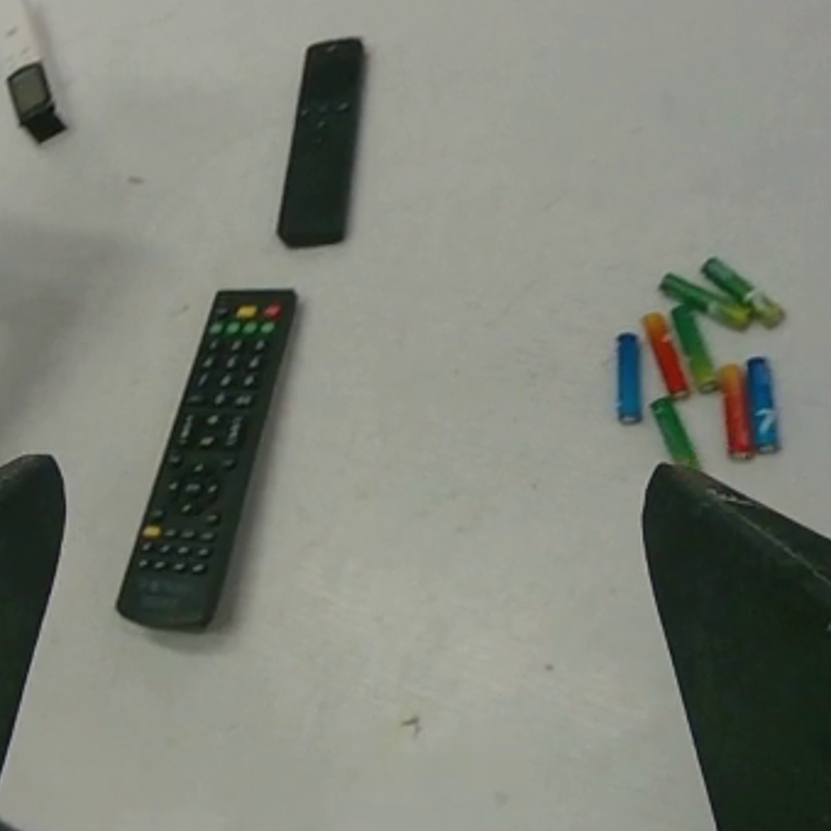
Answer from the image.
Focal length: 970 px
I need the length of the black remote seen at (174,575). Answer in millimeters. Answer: 179 millimetres
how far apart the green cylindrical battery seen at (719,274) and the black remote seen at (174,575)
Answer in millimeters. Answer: 286 millimetres
